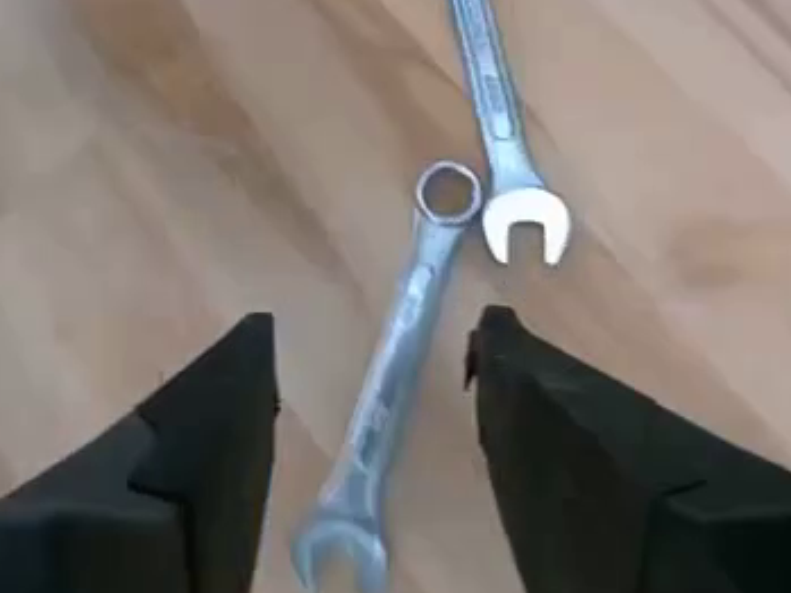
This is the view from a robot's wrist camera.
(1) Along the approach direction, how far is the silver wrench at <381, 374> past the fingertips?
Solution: Around 6.8 cm
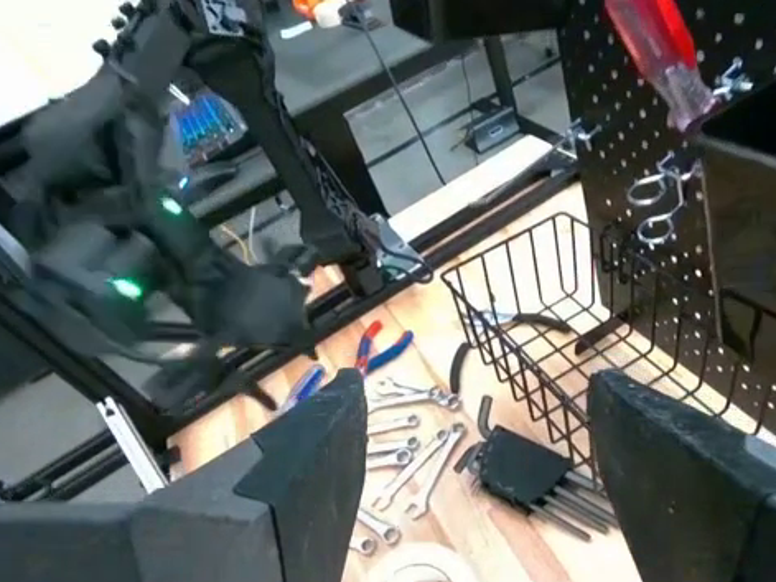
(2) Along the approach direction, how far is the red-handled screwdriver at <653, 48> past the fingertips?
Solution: Around 17.2 cm
